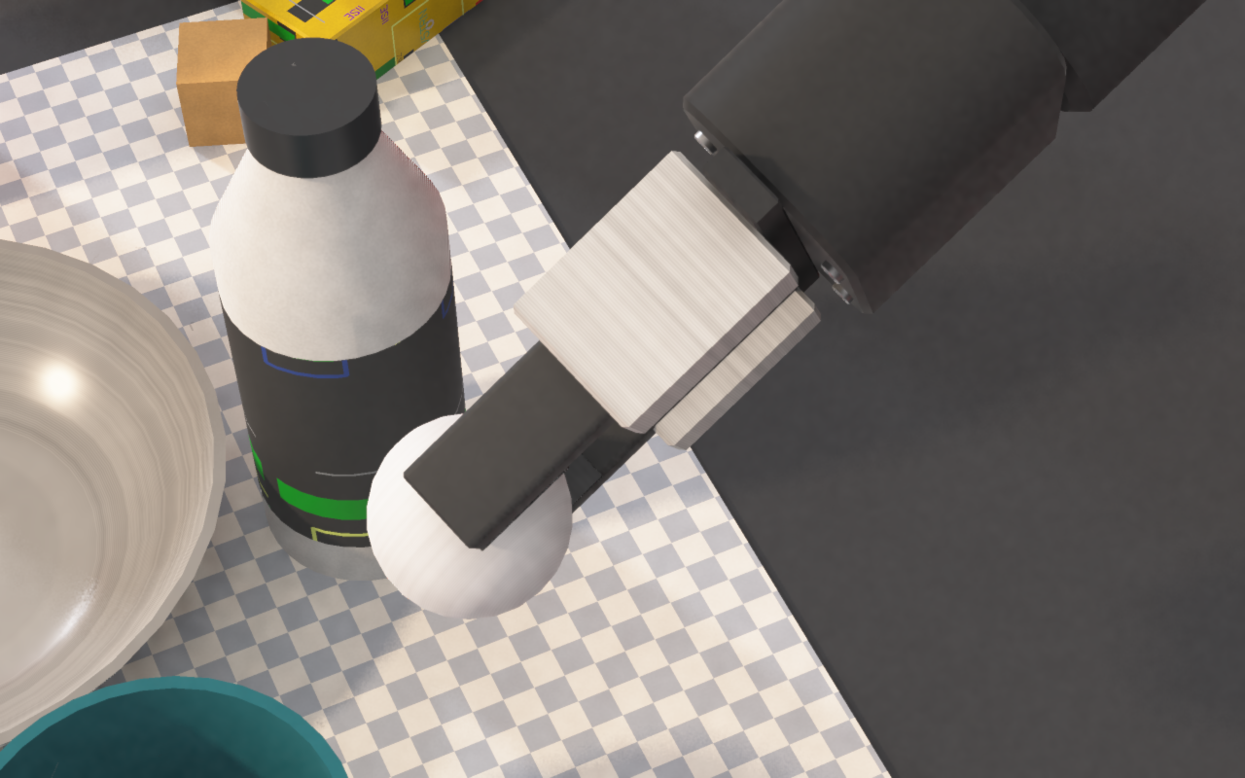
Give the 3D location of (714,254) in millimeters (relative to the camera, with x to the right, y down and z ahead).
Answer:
(16, -24, 427)

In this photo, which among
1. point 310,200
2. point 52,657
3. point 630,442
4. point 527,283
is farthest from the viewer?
point 527,283

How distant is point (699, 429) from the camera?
500 mm

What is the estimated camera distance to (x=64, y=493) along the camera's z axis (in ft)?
2.083

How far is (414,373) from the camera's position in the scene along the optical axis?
56.8 centimetres

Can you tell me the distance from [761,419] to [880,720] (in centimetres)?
9.7

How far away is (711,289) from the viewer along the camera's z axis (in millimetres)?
427

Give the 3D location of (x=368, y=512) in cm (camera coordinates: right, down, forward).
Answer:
(-4.9, 2.4, 46.9)

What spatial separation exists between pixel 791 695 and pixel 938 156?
0.211 meters

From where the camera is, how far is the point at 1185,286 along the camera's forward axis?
684mm

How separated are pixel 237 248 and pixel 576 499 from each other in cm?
10.7

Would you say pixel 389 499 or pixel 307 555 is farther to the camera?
pixel 307 555

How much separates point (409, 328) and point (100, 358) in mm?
124

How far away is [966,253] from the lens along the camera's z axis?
693 mm

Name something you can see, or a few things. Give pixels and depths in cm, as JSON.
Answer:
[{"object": "block", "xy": [216, 76], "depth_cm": 70.1}]

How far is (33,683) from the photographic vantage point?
59.4 cm

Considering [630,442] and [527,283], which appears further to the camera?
[527,283]

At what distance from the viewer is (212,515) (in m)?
0.590
